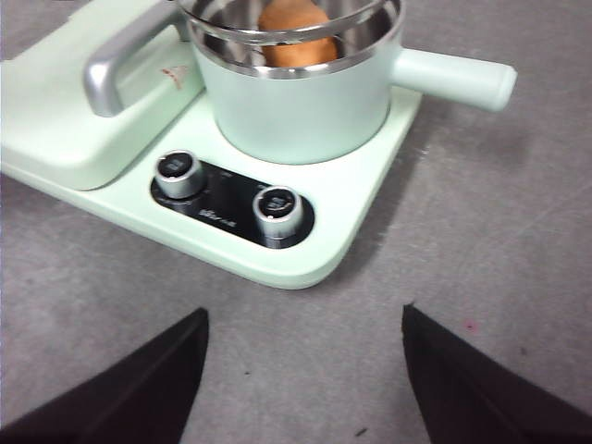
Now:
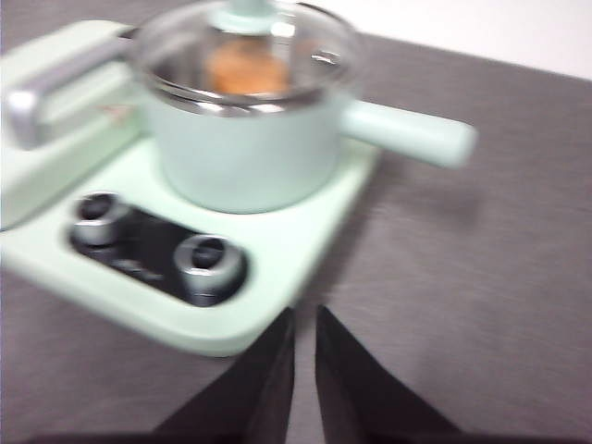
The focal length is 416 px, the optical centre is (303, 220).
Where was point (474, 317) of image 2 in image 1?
[518, 250]
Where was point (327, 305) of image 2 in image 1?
[380, 244]
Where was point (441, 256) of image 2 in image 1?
[487, 194]
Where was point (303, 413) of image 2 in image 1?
[366, 335]
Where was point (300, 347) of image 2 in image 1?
[360, 280]
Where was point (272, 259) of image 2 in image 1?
[332, 205]
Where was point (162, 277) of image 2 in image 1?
[237, 224]
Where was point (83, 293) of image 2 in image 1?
[174, 240]
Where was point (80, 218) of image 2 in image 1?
[163, 176]
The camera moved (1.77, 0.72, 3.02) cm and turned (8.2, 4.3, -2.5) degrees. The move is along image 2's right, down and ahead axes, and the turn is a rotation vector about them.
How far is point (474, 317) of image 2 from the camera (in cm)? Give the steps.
Match in image 1: (518, 250)
Lens distortion: small
With the camera's turn undone = (518, 250) rotated by (-8.2, -4.3, 2.5) degrees = (481, 317)
Parallax in x = 481 − 474 = 7 px, too small to triangulate
Depth ≈ 30.9 cm
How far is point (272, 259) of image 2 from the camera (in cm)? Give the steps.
Match in image 1: (332, 205)
Lens distortion: small
With the camera's turn undone = (332, 205) rotated by (-8.2, -4.3, 2.5) degrees = (300, 265)
Parallax in x = 300 − 272 = 28 px
Pixels from centre = 300 − 303 = -3 px
Depth = (focal length × move right − pixels from centre × move ahead) ÷ parallax = (416 × 1.77 − (-3) × 3.02) ÷ 28 = (736.32 − (-9.06)) ÷ 28 = 745.38 ÷ 28 = 26.6 cm
